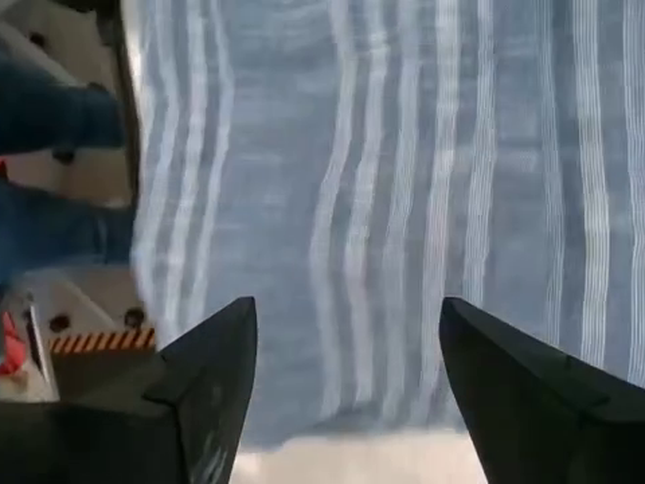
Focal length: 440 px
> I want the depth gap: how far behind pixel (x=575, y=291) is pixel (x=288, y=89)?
approximately 46 mm
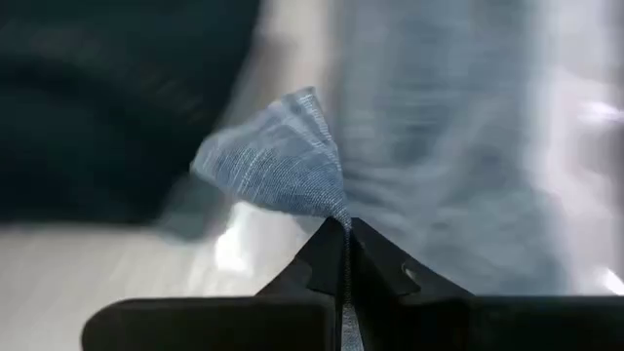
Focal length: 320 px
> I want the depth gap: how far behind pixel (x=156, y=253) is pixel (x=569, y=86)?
approximately 48 mm
